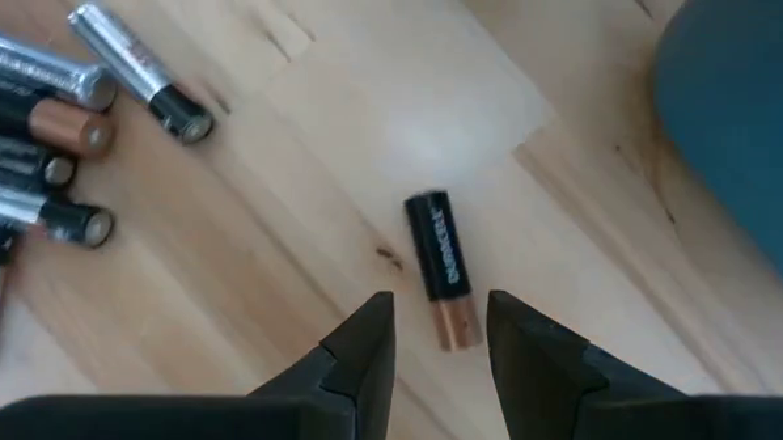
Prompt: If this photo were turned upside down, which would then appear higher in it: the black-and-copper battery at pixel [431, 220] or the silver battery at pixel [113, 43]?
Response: the black-and-copper battery

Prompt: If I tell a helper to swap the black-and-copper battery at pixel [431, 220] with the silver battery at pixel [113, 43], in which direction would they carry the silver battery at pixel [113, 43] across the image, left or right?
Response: right

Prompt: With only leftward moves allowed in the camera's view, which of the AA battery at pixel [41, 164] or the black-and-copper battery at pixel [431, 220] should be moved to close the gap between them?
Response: the black-and-copper battery

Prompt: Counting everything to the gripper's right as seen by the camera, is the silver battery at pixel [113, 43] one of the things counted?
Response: no

